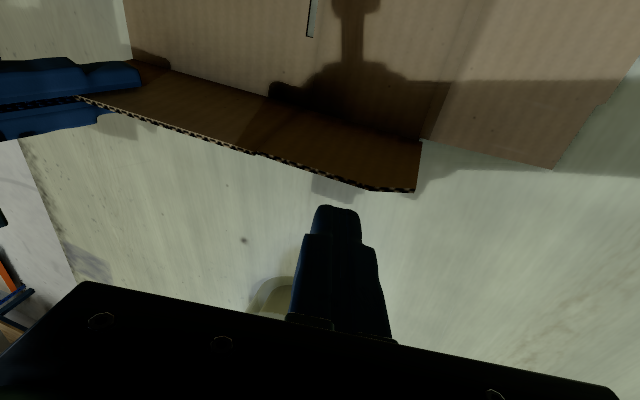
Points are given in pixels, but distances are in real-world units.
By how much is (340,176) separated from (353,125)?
0.06 metres

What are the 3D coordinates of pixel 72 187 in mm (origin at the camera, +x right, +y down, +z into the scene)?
(-271, -14, 349)

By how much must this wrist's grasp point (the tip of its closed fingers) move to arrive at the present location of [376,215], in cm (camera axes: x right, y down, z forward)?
(3.7, 0.0, 9.2)

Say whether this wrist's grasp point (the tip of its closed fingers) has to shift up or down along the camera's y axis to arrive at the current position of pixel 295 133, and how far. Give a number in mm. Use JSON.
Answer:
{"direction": "up", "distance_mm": 49}

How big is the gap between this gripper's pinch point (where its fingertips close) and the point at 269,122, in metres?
0.07

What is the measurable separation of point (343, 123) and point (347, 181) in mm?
64

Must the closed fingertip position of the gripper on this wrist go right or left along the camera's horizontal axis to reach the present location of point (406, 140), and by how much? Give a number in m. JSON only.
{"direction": "right", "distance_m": 0.047}

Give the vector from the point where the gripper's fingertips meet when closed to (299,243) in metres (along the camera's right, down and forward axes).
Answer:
(-0.025, 0.027, 0.134)

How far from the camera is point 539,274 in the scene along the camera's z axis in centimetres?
22.7

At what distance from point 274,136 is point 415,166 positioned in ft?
0.26

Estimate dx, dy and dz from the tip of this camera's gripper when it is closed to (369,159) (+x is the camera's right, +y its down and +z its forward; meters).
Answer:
(0.019, -0.033, 0.017)

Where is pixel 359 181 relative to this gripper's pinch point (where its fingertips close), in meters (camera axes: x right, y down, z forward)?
(0.012, -0.021, -0.002)

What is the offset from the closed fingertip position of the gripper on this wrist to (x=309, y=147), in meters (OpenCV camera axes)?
(-0.012, -0.040, 0.016)

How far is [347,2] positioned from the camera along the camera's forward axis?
17.3 centimetres

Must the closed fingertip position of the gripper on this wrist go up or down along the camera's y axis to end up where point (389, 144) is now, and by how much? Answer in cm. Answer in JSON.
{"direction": "up", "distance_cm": 4.5}

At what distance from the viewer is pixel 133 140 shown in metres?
0.28

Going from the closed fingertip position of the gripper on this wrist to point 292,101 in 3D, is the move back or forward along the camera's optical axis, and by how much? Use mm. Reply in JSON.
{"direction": "forward", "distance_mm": 61}

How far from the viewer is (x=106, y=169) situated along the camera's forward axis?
1.034 ft

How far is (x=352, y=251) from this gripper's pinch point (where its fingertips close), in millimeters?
39

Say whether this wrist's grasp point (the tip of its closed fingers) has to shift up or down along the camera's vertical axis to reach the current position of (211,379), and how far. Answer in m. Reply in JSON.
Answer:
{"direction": "down", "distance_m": 0.016}
